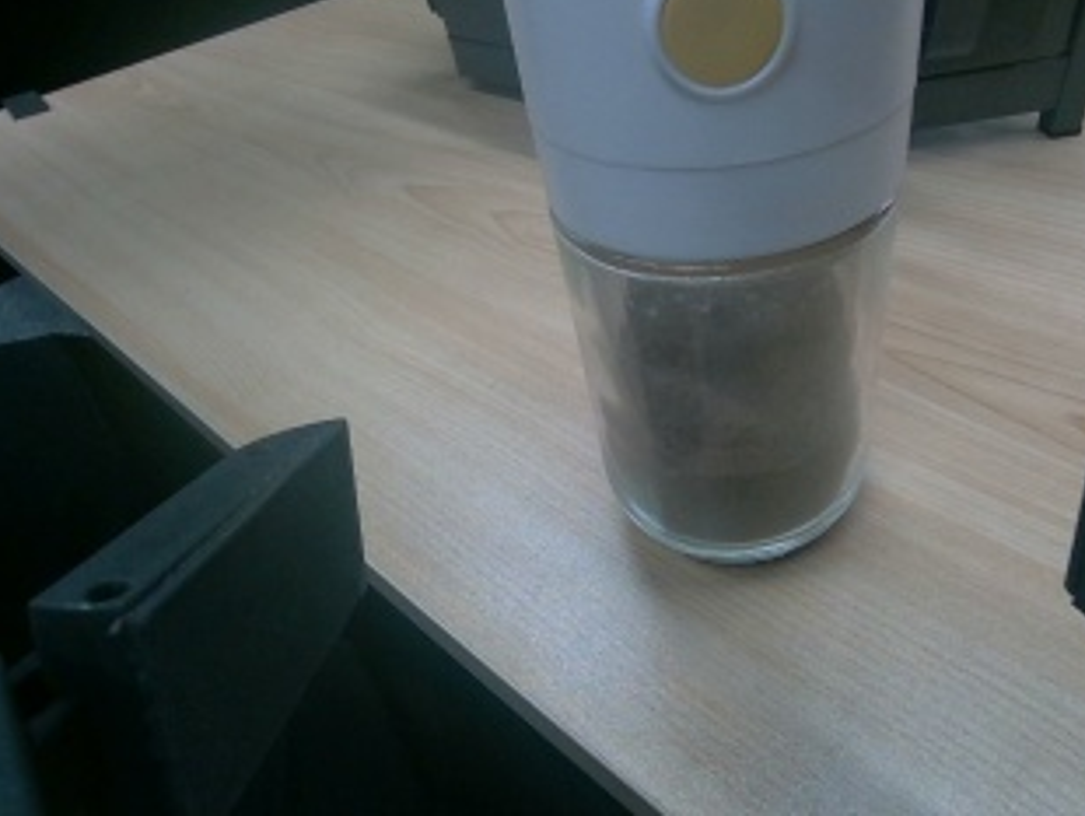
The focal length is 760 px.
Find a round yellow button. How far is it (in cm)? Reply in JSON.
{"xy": [722, 22], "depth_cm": 8.6}
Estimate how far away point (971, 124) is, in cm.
31.0
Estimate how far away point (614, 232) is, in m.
0.11
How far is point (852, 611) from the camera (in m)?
0.15
